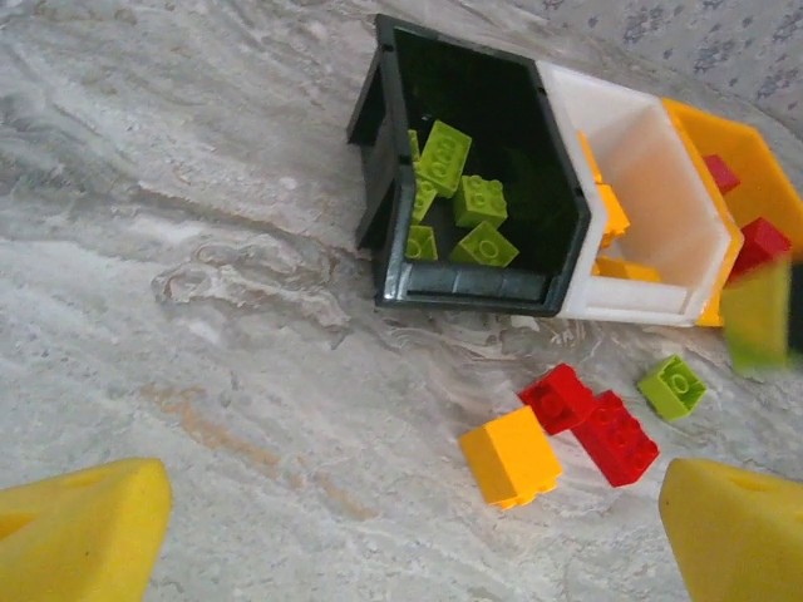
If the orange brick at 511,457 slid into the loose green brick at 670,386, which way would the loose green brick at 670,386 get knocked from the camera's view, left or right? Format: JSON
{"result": "right"}
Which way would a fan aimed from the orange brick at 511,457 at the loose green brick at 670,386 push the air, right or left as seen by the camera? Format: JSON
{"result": "right"}
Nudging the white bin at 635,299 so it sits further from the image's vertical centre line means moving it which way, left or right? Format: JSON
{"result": "right"}
